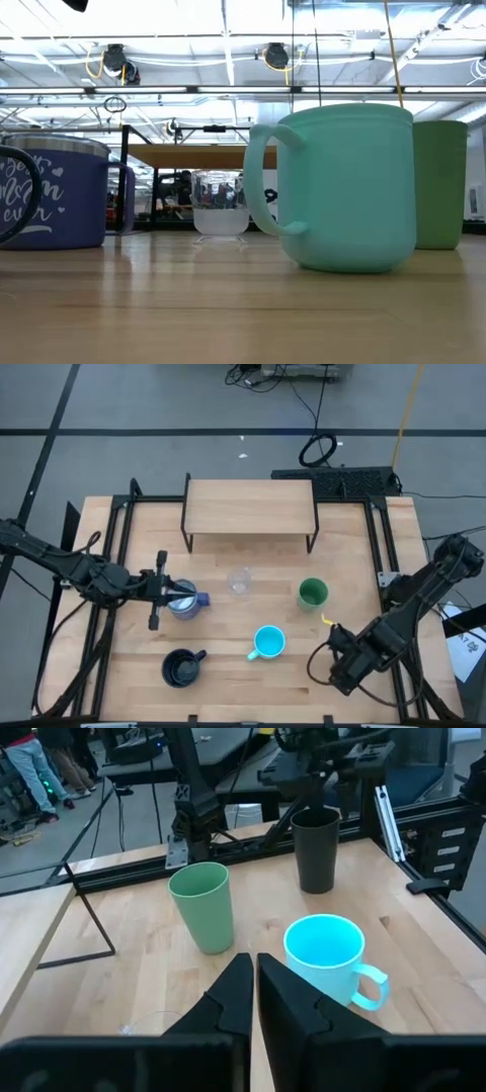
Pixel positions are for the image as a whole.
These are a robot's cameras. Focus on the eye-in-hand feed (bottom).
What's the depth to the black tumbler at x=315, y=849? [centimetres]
52.6 cm
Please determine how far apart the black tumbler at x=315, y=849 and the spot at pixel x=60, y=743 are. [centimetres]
453.2 cm
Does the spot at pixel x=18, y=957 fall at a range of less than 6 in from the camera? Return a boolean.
False
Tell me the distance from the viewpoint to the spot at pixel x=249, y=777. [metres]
0.927 m
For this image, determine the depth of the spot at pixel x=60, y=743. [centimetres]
387.3 cm
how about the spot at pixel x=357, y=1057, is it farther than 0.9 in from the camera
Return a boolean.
True
